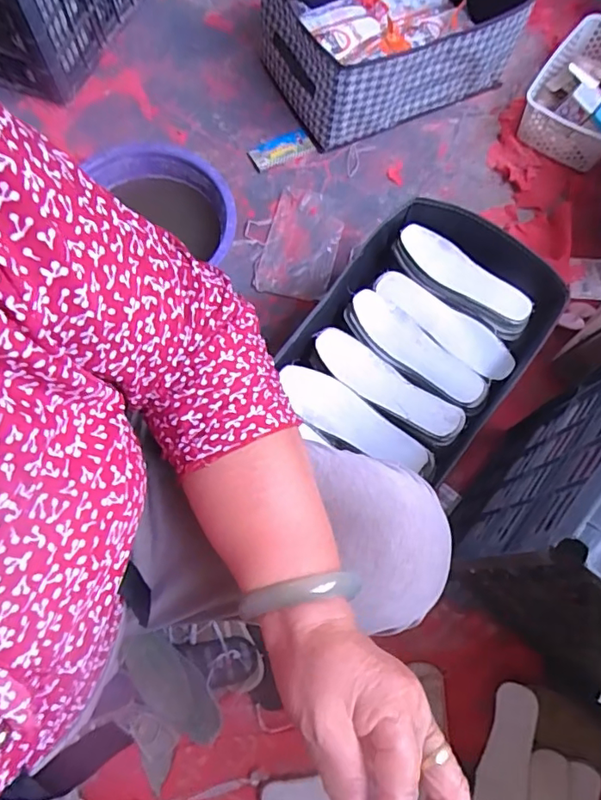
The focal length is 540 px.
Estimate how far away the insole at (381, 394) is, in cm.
72.9
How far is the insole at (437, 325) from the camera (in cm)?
79.1
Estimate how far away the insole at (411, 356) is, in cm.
76.0
